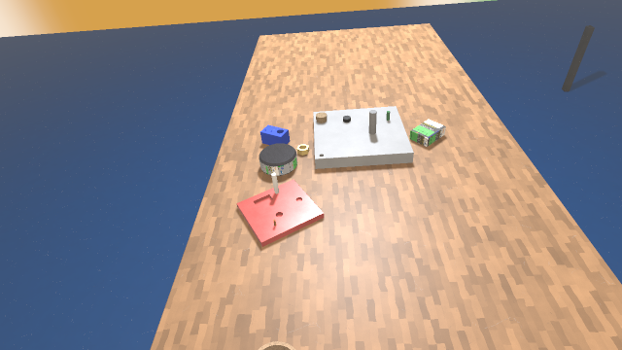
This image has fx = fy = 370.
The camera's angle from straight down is 51 deg.
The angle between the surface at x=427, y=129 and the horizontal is 0 deg.
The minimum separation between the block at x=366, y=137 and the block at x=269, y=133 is 62 mm.
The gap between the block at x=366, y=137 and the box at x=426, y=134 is 13 mm.
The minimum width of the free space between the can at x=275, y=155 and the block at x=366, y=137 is 40 mm.
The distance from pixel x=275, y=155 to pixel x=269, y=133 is 94 mm.
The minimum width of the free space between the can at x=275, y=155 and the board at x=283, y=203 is 33 mm.
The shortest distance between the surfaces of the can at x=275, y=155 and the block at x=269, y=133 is 24 mm.
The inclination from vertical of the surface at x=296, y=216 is 90 deg.
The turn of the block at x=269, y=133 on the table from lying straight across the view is 29 deg.
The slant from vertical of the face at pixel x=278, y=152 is 90 deg.
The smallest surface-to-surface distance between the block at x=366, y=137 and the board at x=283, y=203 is 65 mm.
